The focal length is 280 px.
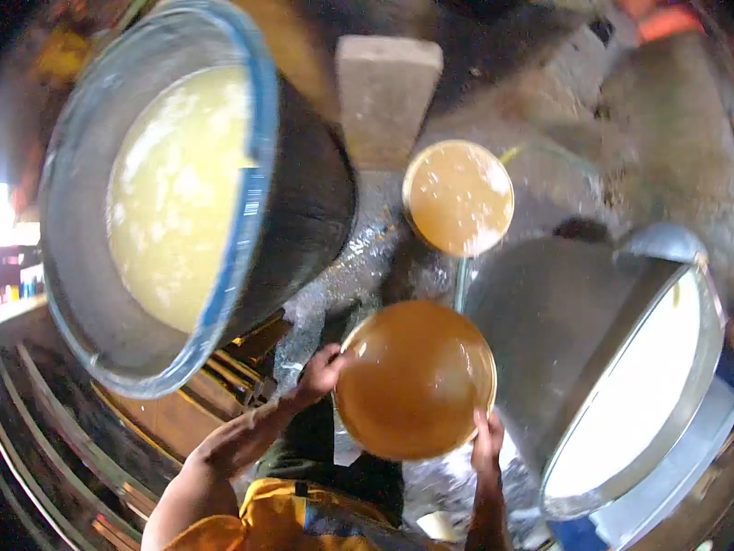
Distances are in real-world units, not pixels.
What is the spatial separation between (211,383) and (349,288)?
2.262 ft

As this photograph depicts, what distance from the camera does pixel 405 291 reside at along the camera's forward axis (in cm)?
113.5

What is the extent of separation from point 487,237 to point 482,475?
0.586 meters

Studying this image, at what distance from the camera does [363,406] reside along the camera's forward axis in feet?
1.731

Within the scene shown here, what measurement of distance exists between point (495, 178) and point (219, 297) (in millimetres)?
717

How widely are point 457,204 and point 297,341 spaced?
2.794ft

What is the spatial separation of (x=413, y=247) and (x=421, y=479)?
4.605ft

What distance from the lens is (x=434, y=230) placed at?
0.725 metres

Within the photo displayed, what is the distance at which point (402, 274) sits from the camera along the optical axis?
3.671 feet

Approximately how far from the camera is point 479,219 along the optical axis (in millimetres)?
706

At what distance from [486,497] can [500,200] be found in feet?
2.335

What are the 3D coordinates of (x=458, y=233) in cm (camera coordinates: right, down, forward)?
(24.1, -11.1, 72.0)

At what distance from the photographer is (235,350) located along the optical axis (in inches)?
45.85

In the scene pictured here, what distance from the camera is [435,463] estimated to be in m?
1.356

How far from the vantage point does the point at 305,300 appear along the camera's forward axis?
1133 mm

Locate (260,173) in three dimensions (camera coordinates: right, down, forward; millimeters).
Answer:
(-90, -86, 217)

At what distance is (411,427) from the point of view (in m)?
0.552

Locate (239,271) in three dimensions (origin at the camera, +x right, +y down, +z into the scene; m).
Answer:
(-0.112, -0.004, 0.230)
